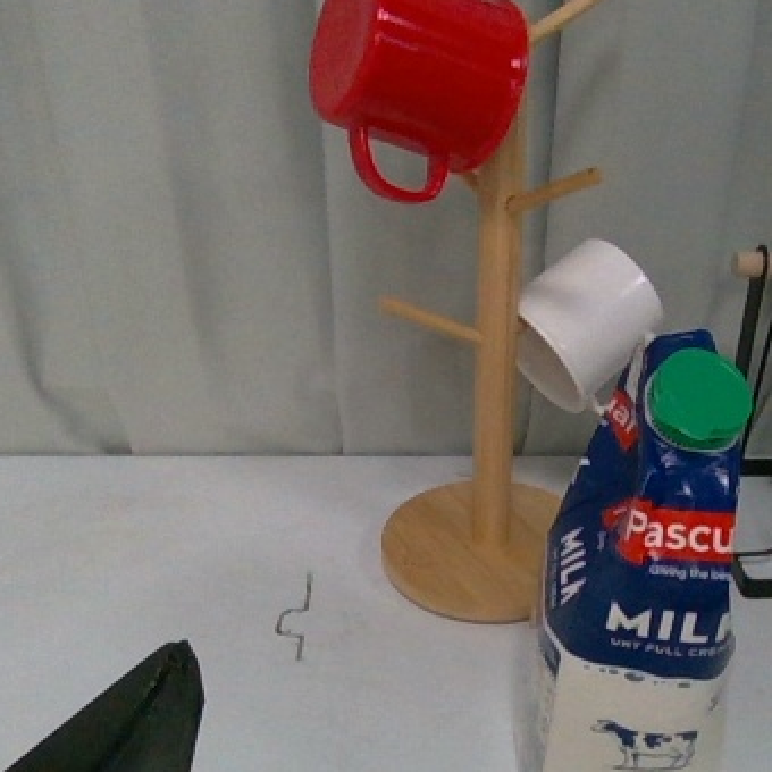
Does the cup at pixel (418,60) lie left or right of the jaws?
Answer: left
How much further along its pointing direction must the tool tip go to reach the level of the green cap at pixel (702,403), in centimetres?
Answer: approx. 16.5 centimetres
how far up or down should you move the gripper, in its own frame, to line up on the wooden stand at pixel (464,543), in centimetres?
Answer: down by 23.5 centimetres
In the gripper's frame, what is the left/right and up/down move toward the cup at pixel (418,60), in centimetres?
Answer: left by 2.9 centimetres and up by 2.9 centimetres
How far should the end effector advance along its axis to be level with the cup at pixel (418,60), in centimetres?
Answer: approx. 30.4 centimetres
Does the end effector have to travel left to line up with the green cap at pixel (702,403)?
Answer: no
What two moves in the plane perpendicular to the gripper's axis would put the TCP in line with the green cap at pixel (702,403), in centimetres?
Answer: right by 6.0 centimetres and down by 5.0 centimetres
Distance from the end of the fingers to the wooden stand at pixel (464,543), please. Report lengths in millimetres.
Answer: approx. 425 millimetres
